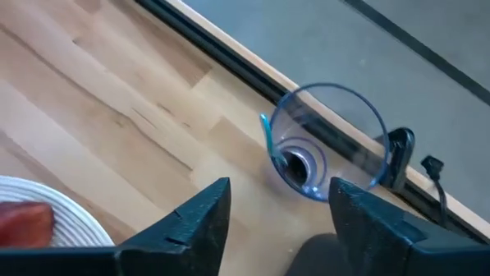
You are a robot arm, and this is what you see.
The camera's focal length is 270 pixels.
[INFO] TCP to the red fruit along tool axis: 0.120 m
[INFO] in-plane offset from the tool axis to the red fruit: Left by 0.239 m, then down by 0.096 m
